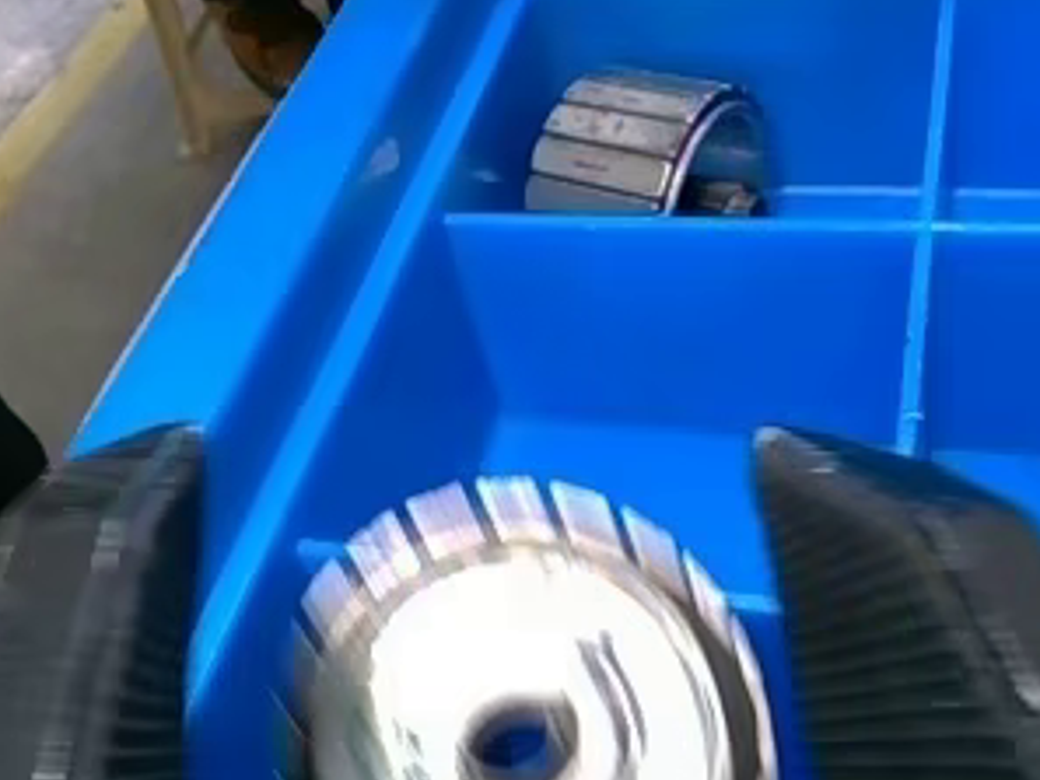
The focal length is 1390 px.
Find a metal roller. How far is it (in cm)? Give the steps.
Position in the image: (534, 767)
Edges: (292, 755), (775, 755)
Size in the image = 775 − 292 = 483 px
Actual size ≈ 3.4 cm
Distance from the camera = focal length × actual size / size in the image = 1390 × 3.4 / 483 = 9.8 cm
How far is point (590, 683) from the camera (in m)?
0.10
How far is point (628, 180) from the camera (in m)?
0.18
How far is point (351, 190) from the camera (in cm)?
16.3
